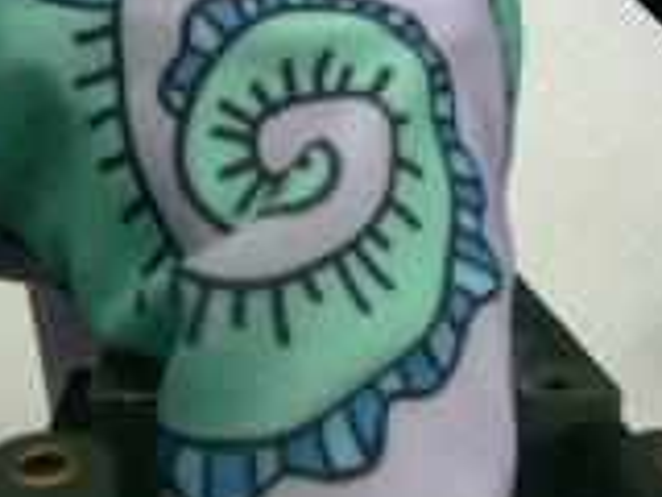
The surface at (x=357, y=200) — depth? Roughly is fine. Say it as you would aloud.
Seven centimetres
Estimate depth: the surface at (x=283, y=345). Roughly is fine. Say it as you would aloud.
Seven centimetres
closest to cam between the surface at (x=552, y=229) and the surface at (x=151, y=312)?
The surface at (x=151, y=312)
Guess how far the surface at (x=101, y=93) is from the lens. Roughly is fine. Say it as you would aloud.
Eight centimetres
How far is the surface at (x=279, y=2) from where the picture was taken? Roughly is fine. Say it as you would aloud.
Eight centimetres
